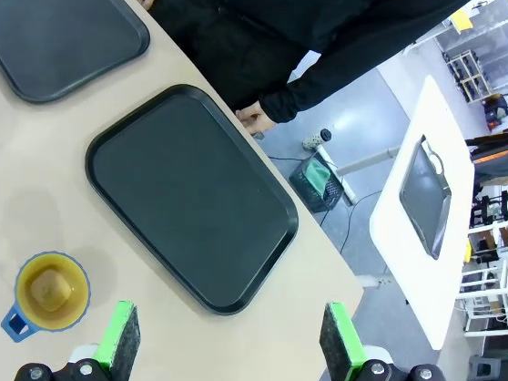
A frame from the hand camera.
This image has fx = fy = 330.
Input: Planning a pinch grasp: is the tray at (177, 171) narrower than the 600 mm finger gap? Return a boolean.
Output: True
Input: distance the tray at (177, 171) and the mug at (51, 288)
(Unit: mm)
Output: 262 mm
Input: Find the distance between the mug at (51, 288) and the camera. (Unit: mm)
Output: 338 mm
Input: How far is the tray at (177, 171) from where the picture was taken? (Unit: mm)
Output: 510 mm
